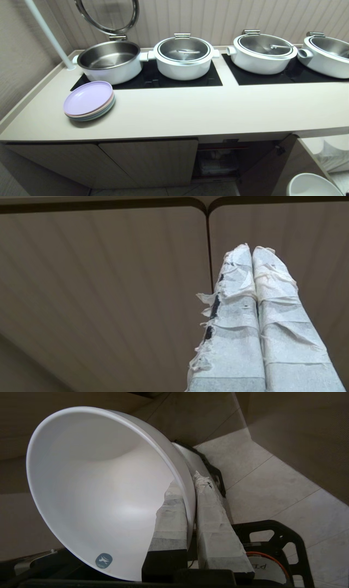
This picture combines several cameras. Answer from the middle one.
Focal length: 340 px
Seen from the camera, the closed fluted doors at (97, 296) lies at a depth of 586 mm.
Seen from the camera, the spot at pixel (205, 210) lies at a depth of 412 mm.
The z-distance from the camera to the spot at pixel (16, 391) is 853 mm.
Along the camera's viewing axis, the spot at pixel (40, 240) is 471 mm out.
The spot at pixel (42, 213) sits 427 mm from the camera.
